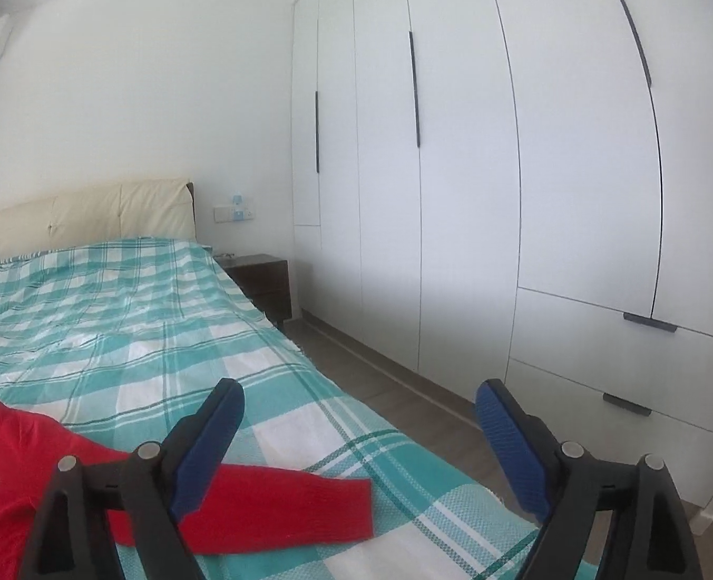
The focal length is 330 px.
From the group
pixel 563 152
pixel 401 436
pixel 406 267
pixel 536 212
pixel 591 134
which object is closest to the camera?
pixel 401 436

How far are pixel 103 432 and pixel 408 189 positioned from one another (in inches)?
44.62

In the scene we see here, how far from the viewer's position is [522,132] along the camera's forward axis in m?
0.713

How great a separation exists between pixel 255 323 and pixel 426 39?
1.101 meters

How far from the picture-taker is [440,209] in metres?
1.028

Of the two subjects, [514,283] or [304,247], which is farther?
[304,247]

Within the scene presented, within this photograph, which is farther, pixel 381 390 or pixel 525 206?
pixel 381 390

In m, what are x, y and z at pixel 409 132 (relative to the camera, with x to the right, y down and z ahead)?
(0.193, -0.575, 1.075)

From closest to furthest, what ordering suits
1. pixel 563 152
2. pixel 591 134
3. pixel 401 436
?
pixel 401 436
pixel 591 134
pixel 563 152

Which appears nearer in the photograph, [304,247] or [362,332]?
[362,332]

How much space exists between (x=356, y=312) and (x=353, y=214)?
47.4 cm

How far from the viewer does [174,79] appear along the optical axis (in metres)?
1.452

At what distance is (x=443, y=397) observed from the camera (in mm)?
1142

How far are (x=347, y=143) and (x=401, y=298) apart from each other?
773 millimetres

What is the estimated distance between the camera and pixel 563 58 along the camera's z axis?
538mm

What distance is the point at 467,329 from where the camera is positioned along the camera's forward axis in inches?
39.82

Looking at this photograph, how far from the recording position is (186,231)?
1545 millimetres

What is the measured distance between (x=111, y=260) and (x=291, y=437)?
1408 millimetres

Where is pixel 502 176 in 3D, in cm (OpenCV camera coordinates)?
(40.8, -31.7, 80.2)

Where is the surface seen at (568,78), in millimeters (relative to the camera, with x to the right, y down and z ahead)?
(527, -527, 548)

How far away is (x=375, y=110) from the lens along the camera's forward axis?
1.209m

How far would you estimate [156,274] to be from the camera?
1179 millimetres

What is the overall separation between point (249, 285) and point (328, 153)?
0.805m
